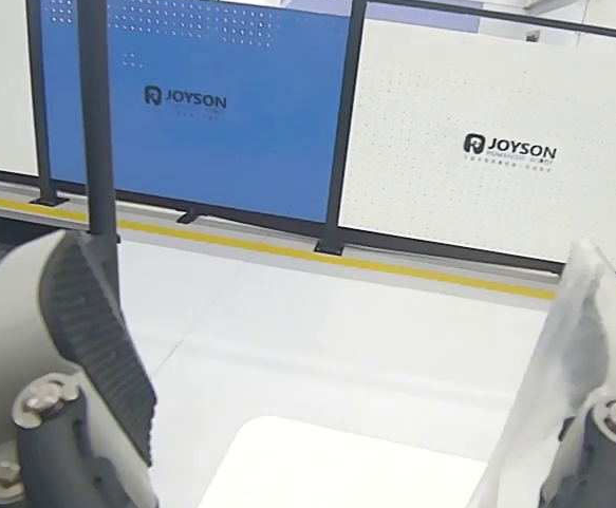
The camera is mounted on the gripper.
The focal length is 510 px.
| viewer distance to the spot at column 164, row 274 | 83.4 in |
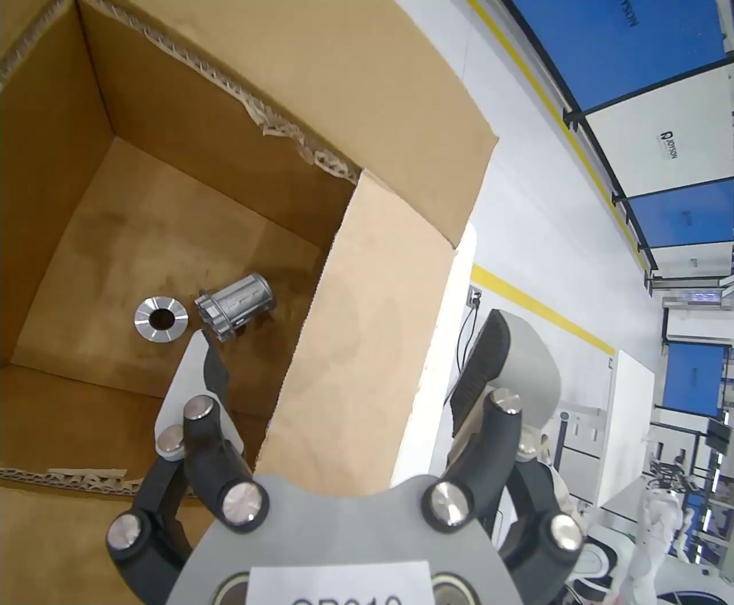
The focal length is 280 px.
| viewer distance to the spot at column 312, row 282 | 14.0 in |
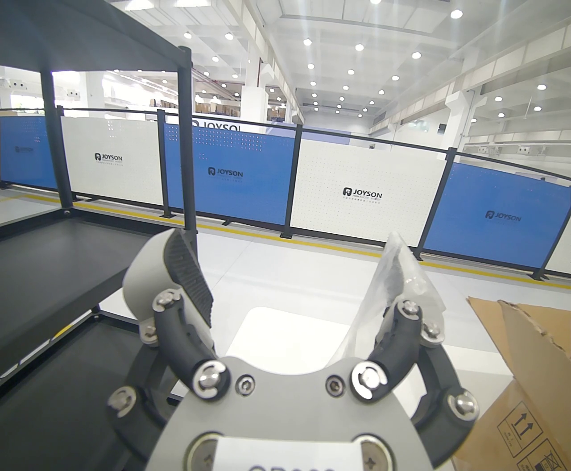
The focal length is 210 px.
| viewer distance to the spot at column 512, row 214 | 79.7 in |
